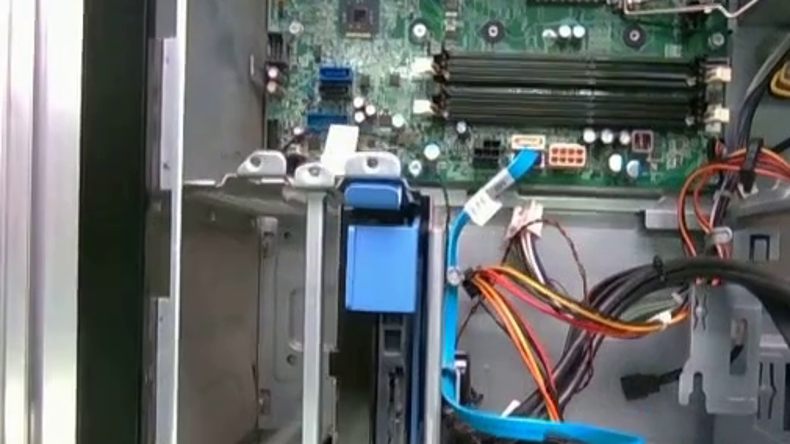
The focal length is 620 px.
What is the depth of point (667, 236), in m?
0.343
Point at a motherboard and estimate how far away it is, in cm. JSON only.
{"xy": [454, 22], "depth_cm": 32.9}
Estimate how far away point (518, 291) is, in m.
0.280
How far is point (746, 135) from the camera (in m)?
0.320
